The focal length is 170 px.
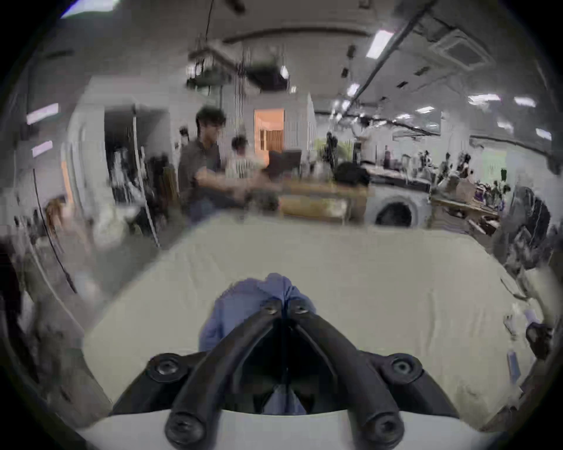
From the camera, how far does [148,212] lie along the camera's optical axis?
100.6 centimetres

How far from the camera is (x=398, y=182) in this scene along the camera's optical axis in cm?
105.1

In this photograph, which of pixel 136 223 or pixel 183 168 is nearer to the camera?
pixel 183 168

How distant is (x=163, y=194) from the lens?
362.0 centimetres

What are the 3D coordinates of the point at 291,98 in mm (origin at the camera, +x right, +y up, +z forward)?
(341, 4414, 4731)

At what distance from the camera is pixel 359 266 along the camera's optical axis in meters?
0.602

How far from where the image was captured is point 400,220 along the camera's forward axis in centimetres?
119.5

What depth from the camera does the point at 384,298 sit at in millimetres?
443

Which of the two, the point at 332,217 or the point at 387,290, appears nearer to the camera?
the point at 387,290

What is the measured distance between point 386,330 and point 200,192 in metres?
1.419

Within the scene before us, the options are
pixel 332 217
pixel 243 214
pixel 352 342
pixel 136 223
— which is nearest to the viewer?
pixel 352 342

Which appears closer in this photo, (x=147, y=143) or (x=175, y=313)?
(x=175, y=313)

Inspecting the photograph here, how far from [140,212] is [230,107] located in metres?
4.755

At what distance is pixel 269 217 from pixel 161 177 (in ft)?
13.395

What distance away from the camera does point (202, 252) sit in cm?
66.4

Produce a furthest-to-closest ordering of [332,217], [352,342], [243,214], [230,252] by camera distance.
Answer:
[332,217] > [243,214] > [230,252] > [352,342]

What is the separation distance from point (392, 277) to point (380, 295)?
11.9cm

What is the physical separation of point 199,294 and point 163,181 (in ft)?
14.376

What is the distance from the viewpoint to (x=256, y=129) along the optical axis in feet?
17.816

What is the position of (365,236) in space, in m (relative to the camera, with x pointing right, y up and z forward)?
(0.445, -0.060, 0.821)

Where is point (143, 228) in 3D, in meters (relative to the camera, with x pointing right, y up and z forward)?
(-2.036, -0.046, 1.909)

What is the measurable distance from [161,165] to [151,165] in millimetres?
284

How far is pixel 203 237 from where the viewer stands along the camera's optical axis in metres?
0.782
